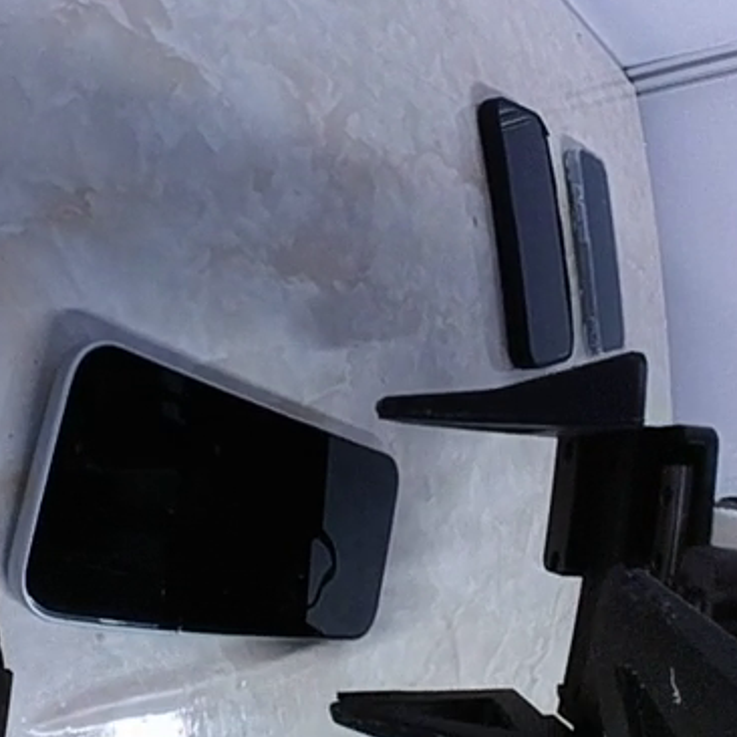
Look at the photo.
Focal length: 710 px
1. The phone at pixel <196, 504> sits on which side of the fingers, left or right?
left
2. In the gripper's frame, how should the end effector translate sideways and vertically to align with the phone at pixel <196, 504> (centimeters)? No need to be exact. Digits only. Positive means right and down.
[-3, 5]
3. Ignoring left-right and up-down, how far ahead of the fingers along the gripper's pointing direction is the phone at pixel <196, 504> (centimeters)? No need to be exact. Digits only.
8
